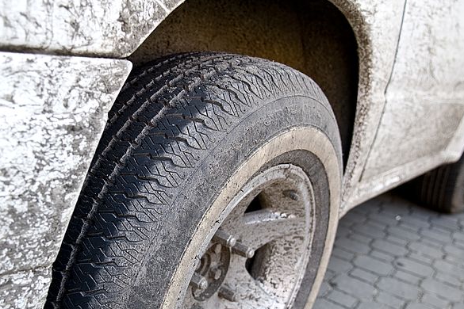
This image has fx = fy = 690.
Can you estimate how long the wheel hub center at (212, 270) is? about 0.12 metres
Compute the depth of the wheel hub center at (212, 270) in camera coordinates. about 1.37 metres
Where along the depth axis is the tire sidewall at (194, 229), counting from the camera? about 1.04 metres
